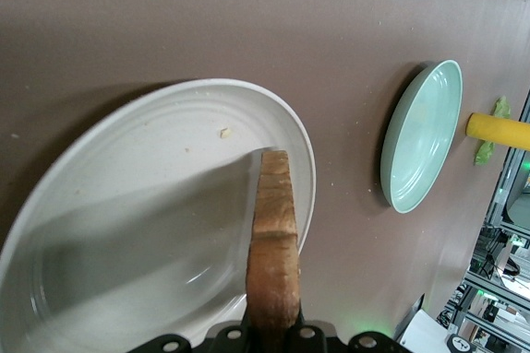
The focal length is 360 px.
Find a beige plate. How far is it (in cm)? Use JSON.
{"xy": [120, 213], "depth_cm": 18.8}
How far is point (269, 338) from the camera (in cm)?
11.6
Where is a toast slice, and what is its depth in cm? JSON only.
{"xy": [275, 232], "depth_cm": 12.9}
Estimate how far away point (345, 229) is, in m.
0.42
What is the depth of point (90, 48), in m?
0.16
